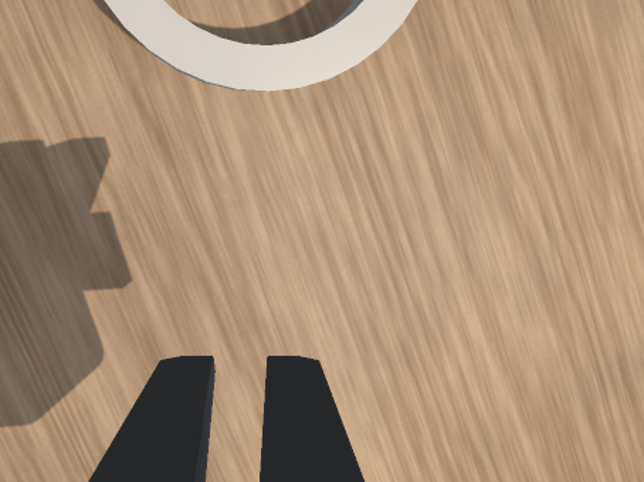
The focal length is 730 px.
(1) Estimate, in the real 3D scene, the distance from pixel [195, 99] to pixel [529, 125]. Use centimeters.
Solution: 11.1
(2) Please compute the straight-line distance between pixel [105, 7] and pixel [326, 221]. Use centimeters.
Solution: 9.5
(3) Depth estimate for pixel [105, 37], please. Use centimeters.
Solution: 21.6
(4) Estimate depth: pixel [529, 125]. Use centimeters.
Solution: 24.5
(5) nearer the camera? pixel [444, 443] or pixel [65, 274]
Solution: pixel [65, 274]
(6) How much distance separates the camera from pixel [105, 7], in centimeters?
Solution: 21.4
(7) is pixel [326, 221] closer than 16 cm to the camera
Solution: No.
(8) Check whether the distance from the camera to pixel [195, 99] is below 41 cm.
Solution: Yes.
